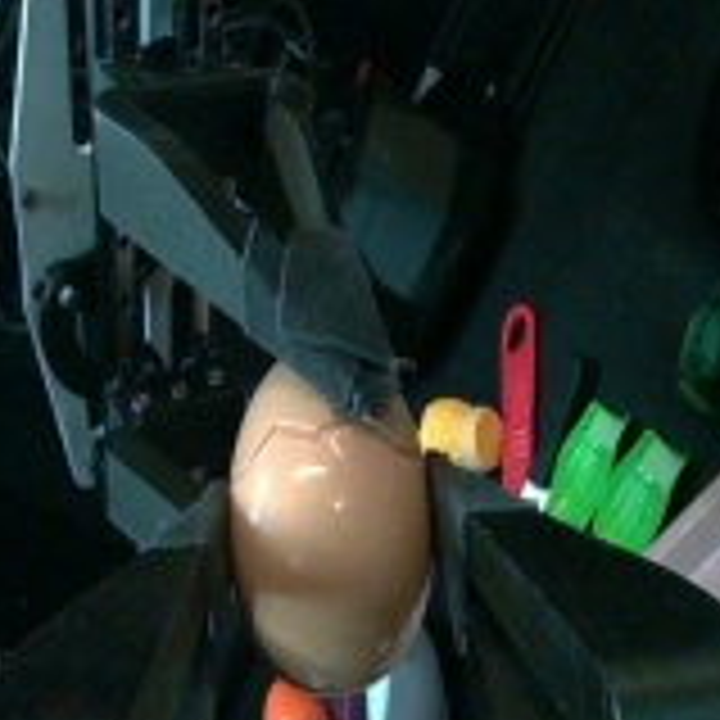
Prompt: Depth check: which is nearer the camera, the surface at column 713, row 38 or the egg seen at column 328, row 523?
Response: the egg seen at column 328, row 523

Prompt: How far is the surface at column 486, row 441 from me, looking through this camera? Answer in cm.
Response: 39.6 cm

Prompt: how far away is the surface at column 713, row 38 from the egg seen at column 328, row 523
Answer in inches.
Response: 13.1 in

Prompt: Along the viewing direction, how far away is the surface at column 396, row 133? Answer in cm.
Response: 48.5 cm

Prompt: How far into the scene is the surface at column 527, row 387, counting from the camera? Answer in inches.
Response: 15.4 in

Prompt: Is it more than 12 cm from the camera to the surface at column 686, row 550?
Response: yep

